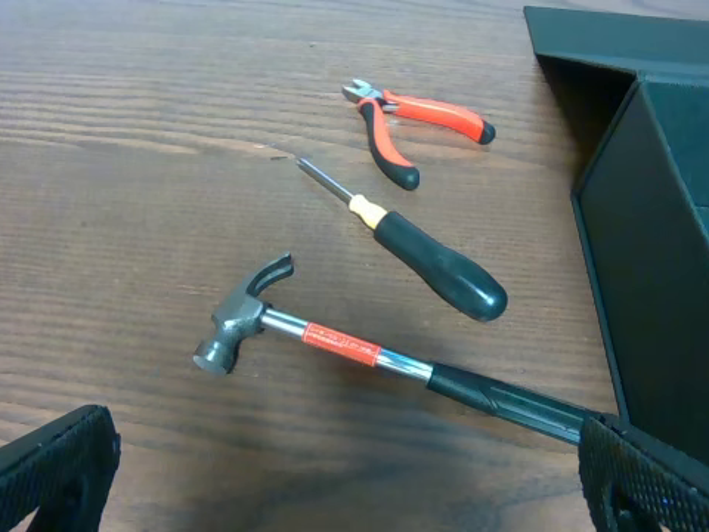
Operator: So how far is the spot at (659, 222) from the spot at (25, 458)? Give it in centimeters.
Robot: I'd say 22.7 cm.
Operator: How much deeper does the spot at (658, 55) sit in the image than the spot at (217, 358)? Give it in centimeters.
Robot: Just about 17.9 cm.
Operator: Please determine how far apart the spot at (217, 358) and the spot at (278, 152) are. Give it in centimeters.
Robot: Somewhere around 14.5 cm.
Operator: For this image, determine the depth of the spot at (194, 52). Give it in centimeters.
Robot: It's about 36.7 cm away.
Operator: distance the spot at (194, 52) and the spot at (508, 179)
Give it in centimeters.
Robot: Around 25.5 cm, point to point.
Operator: Under 30 cm from the camera, the spot at (659, 222)?
Robot: yes
Operator: Estimate the distance from the camera to the spot at (508, 179). Give it in centimeters.
Robot: That's 29.5 cm.
Operator: I want to know how far the spot at (278, 152) is from the camera. Give it in centimeters.
Robot: Somewhere near 30.1 cm.
